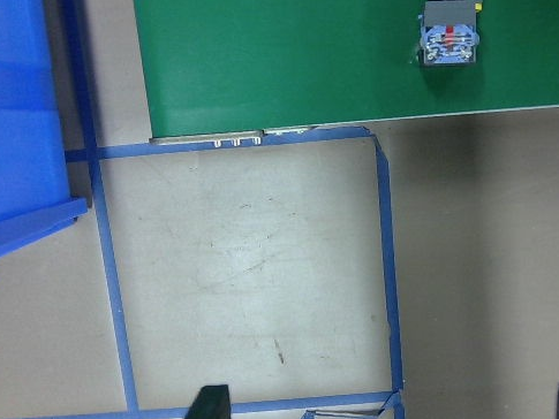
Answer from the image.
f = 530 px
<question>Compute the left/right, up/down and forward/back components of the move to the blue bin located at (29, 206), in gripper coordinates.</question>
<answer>left: 253 millimeters, up: 29 millimeters, forward: 231 millimeters</answer>
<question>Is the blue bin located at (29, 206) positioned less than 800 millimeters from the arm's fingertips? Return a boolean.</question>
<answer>true</answer>
